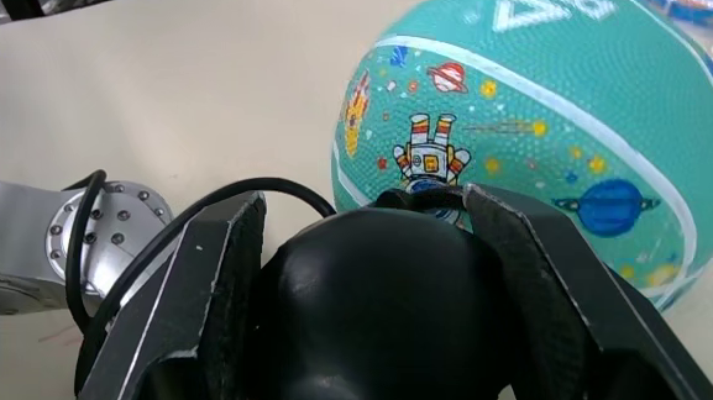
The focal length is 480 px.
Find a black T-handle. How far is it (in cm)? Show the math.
Location: (379, 340)
Opposite edges: (251, 335), (516, 349)
Size in the image = sqrt((516 - 251)^2 + (349 - 335)^2) = 265 px
True size: about 4.2 cm
Depth = focal length * true size / size in the image = 480 * 4.2 / 265 = 7.6 cm
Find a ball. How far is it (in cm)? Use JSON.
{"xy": [527, 130], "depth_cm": 16.2}
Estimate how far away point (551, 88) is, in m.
0.163
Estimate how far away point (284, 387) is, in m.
0.071
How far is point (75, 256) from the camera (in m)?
0.214
